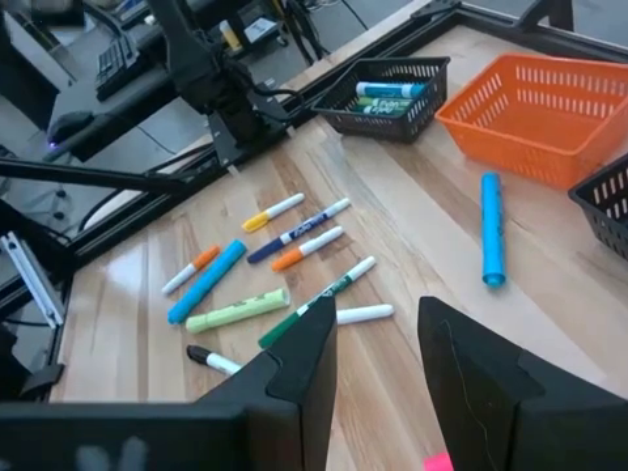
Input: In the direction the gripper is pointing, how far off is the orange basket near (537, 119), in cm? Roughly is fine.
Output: ~36cm
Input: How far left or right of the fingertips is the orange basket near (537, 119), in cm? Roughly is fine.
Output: Right 20cm
